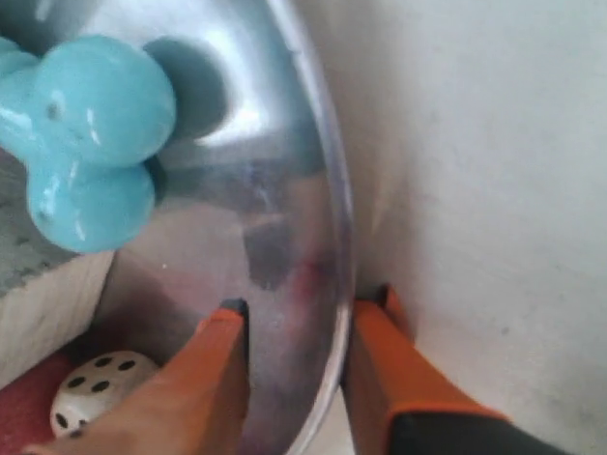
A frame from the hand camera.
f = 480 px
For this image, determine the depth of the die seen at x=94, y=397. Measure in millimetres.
138 millimetres
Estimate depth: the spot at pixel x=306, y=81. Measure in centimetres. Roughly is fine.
10 centimetres
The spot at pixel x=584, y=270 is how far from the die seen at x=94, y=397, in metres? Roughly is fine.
0.13 metres
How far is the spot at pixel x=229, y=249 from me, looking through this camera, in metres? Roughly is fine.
0.12 metres
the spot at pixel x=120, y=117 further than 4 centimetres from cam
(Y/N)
Y
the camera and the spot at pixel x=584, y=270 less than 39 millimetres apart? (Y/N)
N
